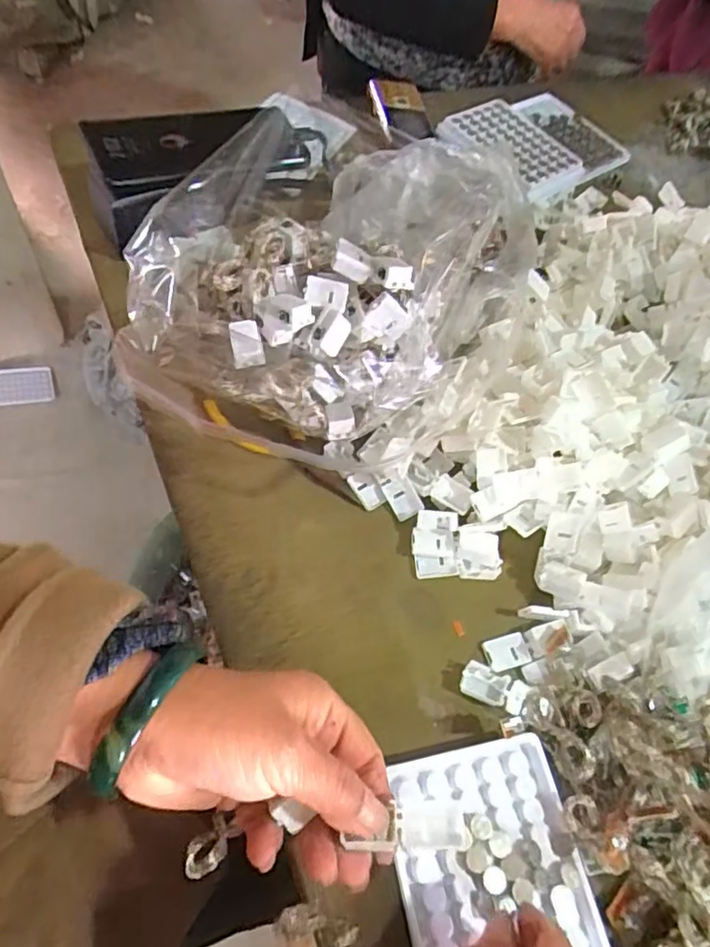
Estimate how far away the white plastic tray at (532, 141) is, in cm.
62.3
